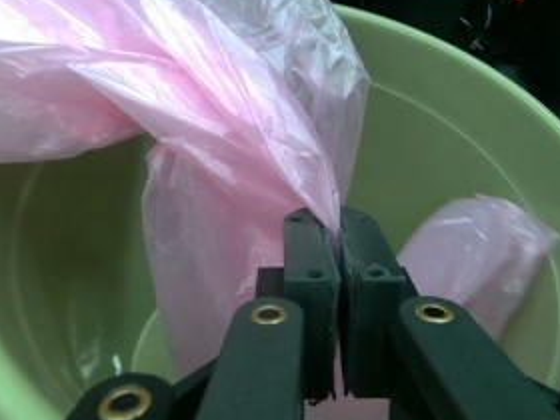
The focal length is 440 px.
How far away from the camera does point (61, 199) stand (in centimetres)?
16.6

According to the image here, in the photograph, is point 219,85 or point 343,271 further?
point 219,85

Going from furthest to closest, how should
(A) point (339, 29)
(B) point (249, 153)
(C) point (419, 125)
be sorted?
1. (C) point (419, 125)
2. (A) point (339, 29)
3. (B) point (249, 153)

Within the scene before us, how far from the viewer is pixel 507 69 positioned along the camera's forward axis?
1.879 metres

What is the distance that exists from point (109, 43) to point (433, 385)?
4.52 inches

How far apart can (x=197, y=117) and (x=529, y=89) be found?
1.888 metres

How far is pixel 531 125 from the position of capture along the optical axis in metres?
0.182

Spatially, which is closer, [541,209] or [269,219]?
[269,219]

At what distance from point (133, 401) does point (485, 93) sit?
0.195m

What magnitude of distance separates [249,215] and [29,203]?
3.36 inches

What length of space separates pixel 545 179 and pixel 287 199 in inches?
5.01

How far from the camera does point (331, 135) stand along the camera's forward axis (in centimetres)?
13.1

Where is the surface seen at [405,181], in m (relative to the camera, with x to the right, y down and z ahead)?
(0.069, -0.016, 0.238)

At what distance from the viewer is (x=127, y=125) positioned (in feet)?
0.420

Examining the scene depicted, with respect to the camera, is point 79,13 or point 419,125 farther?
point 419,125

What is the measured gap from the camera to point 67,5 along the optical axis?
0.117m

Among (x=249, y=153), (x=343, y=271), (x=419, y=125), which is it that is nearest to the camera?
(x=343, y=271)

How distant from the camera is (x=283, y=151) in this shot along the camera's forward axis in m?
0.109

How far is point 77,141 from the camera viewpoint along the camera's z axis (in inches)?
4.66

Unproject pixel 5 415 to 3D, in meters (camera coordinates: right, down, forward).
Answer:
(-0.054, 0.040, 0.086)

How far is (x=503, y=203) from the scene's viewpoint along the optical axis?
0.614ft

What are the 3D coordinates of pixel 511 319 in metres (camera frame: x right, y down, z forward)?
(0.092, 0.043, 0.169)
